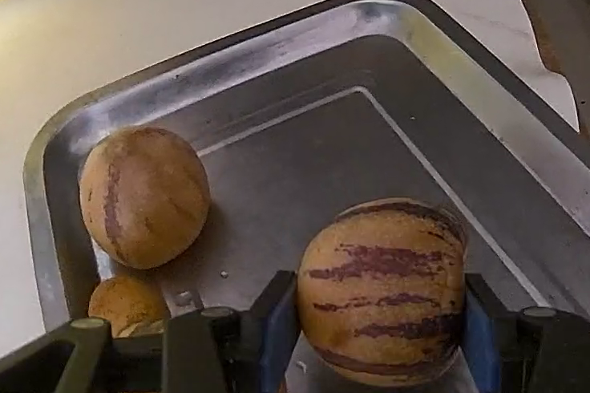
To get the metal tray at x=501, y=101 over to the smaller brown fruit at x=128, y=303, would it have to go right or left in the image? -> Left.
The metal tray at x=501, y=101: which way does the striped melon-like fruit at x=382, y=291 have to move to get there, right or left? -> Right.
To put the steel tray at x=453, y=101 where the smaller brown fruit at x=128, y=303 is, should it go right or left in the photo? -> Left.
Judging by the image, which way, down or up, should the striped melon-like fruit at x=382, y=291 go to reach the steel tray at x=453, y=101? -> Up.
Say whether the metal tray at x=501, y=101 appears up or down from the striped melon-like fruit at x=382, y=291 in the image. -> Up.
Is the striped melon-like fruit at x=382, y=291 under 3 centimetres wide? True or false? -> False.
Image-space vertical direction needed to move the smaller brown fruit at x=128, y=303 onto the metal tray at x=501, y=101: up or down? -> Up.
